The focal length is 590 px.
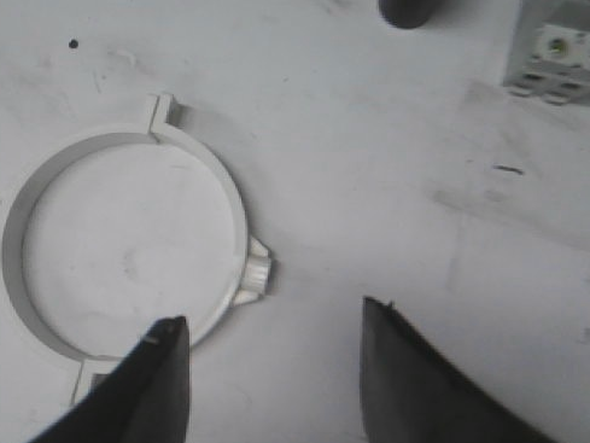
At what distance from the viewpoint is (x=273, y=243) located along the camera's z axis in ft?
0.98

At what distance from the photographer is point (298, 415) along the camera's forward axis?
288 mm

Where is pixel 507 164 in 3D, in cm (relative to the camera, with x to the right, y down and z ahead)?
(10.6, -2.9, 30.3)

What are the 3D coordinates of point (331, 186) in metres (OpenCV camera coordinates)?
(0.018, -0.018, 0.301)

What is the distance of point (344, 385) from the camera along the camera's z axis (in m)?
0.29

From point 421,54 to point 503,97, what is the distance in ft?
0.15

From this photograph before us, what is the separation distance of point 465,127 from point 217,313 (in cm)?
15.5

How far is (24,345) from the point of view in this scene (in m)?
0.29

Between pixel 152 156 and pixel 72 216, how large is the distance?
0.05m

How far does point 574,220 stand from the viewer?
300 millimetres

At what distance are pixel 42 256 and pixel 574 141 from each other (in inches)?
10.73

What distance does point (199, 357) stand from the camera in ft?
0.95

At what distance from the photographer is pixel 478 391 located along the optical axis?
0.281ft

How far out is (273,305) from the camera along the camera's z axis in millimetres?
294

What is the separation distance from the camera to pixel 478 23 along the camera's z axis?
12.22 inches

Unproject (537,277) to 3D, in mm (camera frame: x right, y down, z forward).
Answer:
(117, 27, 296)

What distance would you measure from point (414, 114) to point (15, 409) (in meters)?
0.24

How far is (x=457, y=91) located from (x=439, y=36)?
0.100ft
